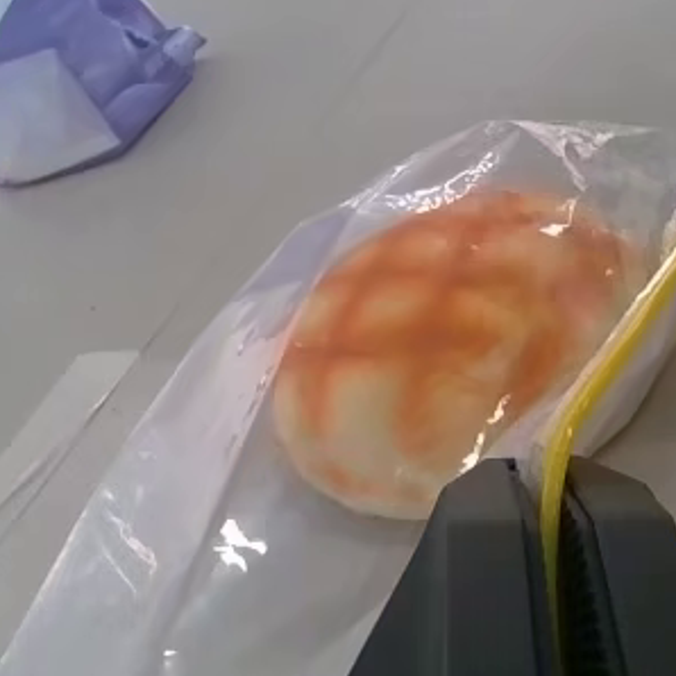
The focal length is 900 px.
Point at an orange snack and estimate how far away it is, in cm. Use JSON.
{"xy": [470, 309], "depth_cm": 18.9}
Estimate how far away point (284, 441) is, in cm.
20.3
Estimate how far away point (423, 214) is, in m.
0.220
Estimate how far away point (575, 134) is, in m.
0.248
